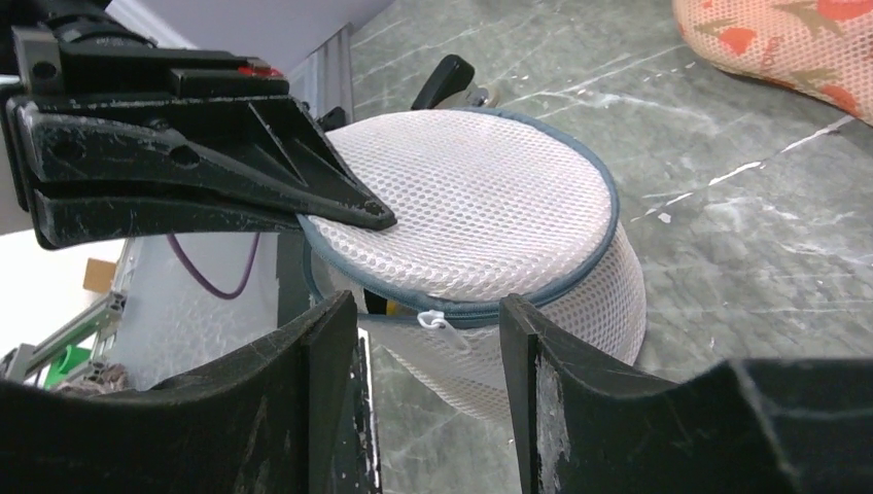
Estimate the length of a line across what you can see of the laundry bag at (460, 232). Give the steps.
Actual size ≈ 14.4 cm
Opposite edges: (422, 111), (503, 369)
Apparent size = √((503 − 422)² + (369 − 111)²) = 270 px
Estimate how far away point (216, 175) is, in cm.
16.6
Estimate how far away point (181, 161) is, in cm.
16.2
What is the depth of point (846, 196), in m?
0.244
